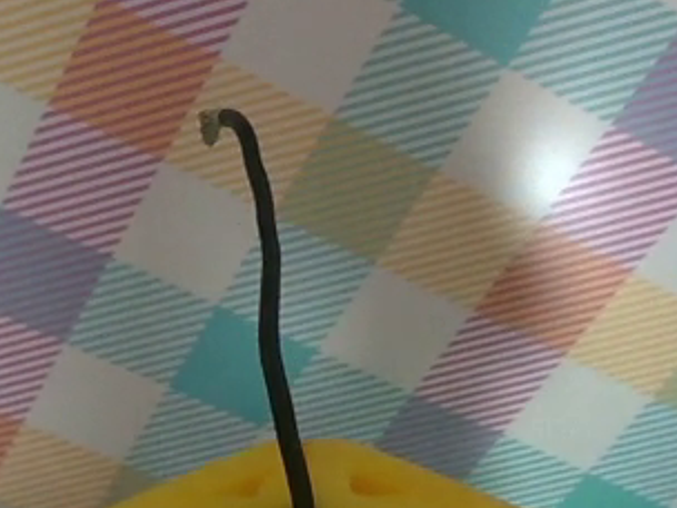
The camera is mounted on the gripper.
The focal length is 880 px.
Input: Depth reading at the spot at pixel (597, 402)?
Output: about 73.8 centimetres
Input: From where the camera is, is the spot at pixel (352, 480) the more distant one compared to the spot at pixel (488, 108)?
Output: no
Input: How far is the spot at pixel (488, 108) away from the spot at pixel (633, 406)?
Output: about 29.5 centimetres
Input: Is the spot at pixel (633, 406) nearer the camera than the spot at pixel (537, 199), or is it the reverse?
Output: the spot at pixel (537, 199)
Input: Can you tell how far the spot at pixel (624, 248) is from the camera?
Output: about 66.9 centimetres
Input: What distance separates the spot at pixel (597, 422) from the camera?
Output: about 74.7 centimetres
